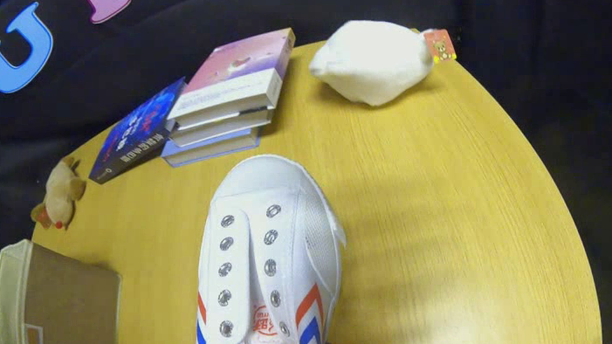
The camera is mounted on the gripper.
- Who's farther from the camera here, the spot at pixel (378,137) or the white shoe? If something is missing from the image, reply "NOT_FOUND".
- I think the spot at pixel (378,137).
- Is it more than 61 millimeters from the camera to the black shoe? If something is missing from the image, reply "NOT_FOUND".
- NOT_FOUND
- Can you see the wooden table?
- yes
